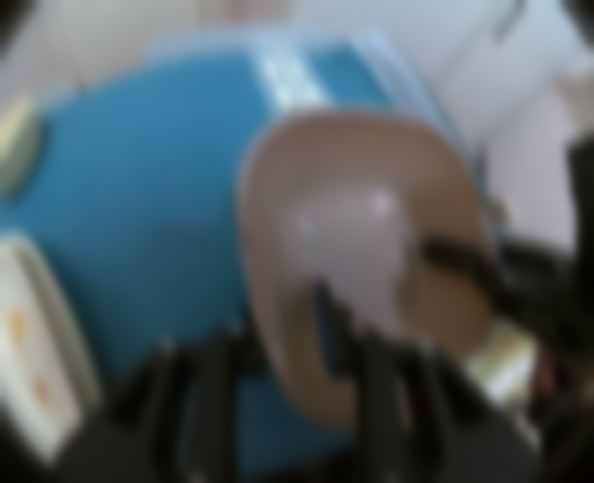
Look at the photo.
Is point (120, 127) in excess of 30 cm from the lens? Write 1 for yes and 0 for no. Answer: 0
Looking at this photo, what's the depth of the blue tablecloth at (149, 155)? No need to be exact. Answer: 13 cm
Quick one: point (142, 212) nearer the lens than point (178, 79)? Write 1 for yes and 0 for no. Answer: 1
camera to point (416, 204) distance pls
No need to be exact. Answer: 15 cm
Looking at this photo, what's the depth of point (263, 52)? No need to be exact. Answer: 19 cm
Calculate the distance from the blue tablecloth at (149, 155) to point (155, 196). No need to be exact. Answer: 4 cm
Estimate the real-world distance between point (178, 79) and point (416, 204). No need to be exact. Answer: 23 cm
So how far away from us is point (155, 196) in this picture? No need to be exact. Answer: 12 cm
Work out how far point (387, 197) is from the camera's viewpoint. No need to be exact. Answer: 15 cm
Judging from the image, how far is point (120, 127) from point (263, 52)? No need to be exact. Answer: 17 cm
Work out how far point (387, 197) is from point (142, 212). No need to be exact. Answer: 16 cm
